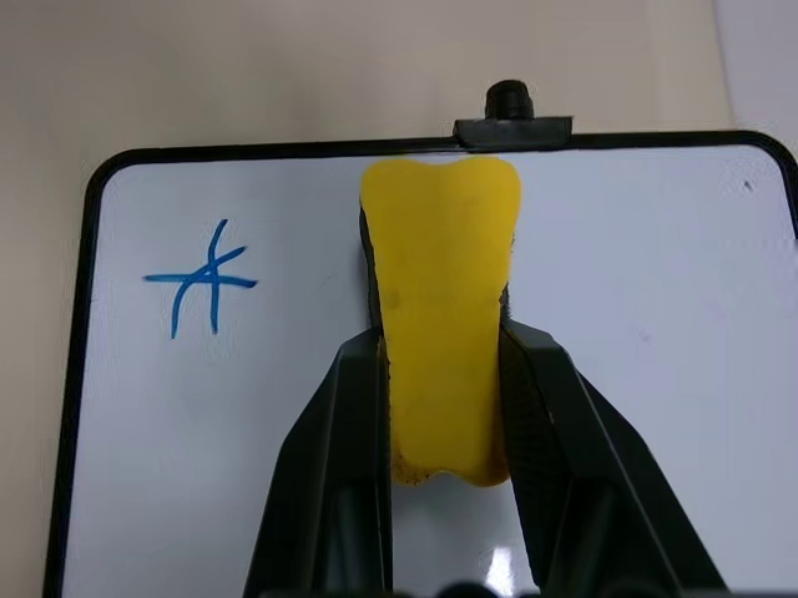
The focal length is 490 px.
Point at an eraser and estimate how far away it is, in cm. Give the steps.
Pixel: (439, 299)
Edge pixels: (440, 165), (440, 472)
Size in pixels = 472 − 165 = 307 px
Physical size ≈ 6.0 cm
Distance from the camera = focal length × physical size / size in pixels = 490 × 6.0 / 307 = 9.6 cm
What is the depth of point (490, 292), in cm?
9.3
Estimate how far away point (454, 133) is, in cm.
13.8
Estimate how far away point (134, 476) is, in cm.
11.2
